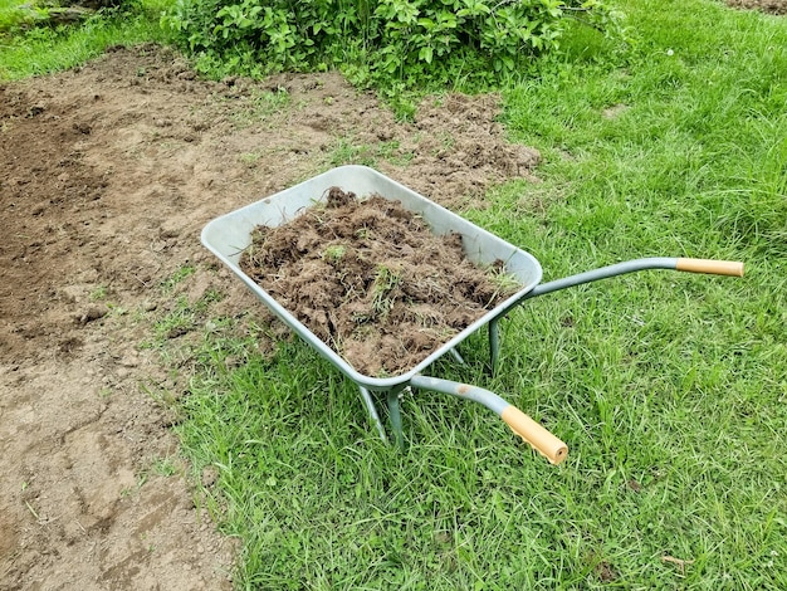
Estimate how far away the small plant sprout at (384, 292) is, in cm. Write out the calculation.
Edge pixels: (387, 265), (377, 315)
Physical size ≈ 20.9 cm
Size in pixels = √((387 − 377)² + (315 − 265)²) = 51 px
Focal length ≈ 550 px
Distance = focal length × physical size / size in pixels = 550 × 20.9 / 51 = 225.4 cm
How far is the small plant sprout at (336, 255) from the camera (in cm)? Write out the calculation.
Edge pixels: (322, 253), (346, 253)
Physical size ≈ 10.4 cm
Size in pixels = 346 − 322 = 24 px
Distance = focal length × physical size / size in pixels = 550 × 10.4 / 24 = 238.3 cm
